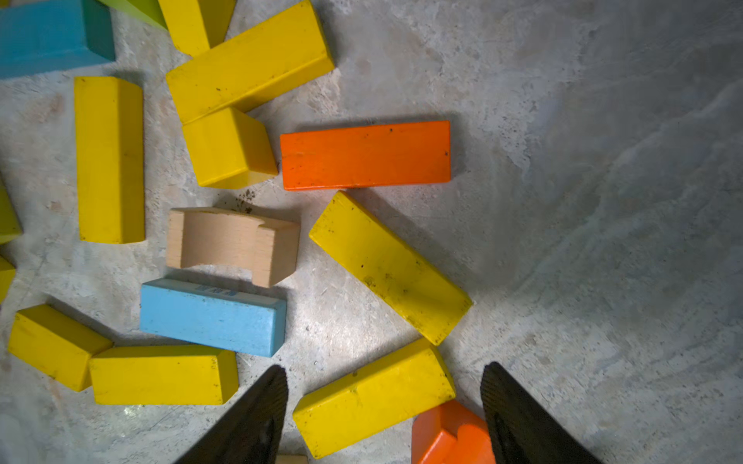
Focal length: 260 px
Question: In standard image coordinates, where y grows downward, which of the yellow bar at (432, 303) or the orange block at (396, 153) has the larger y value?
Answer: The yellow bar.

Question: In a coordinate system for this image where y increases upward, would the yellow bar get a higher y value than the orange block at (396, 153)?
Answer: No.

